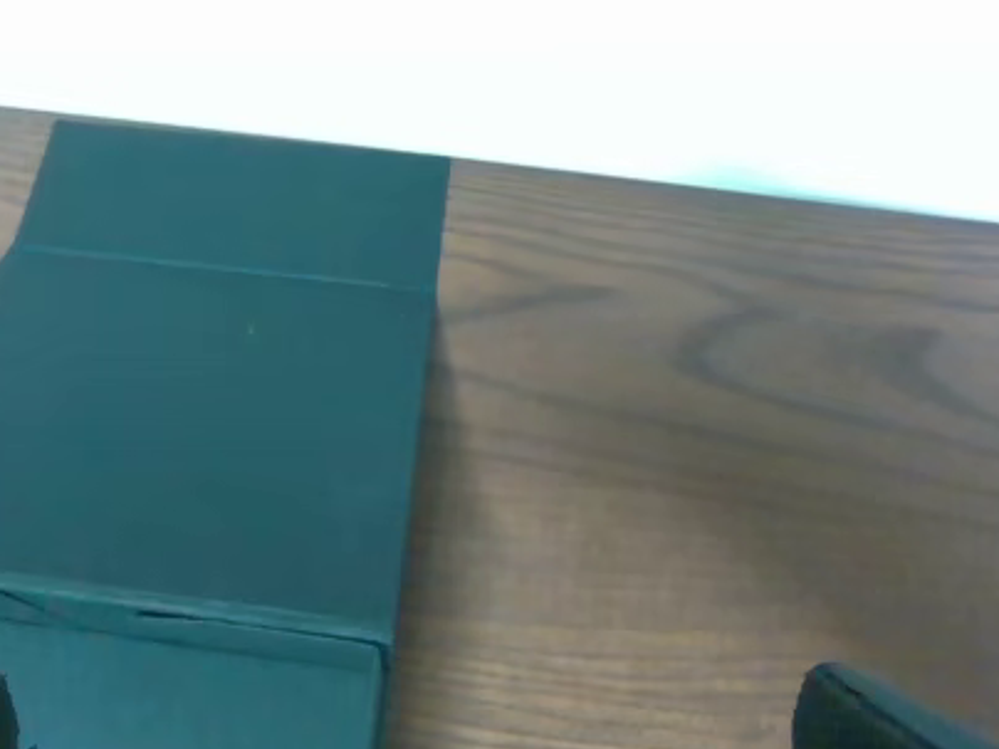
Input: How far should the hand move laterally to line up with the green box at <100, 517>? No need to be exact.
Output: 10 cm to the left
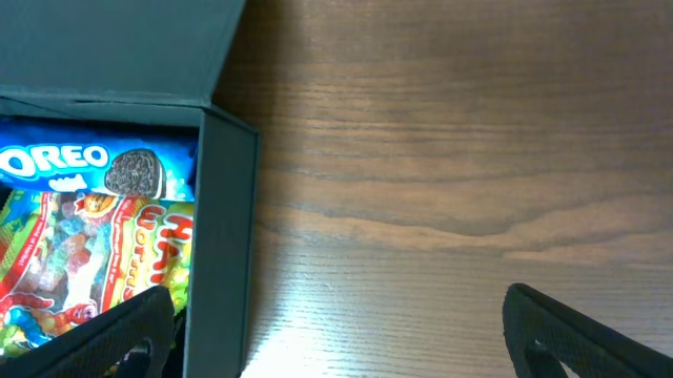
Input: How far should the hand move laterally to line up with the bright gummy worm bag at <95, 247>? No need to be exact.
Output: 16 cm to the left
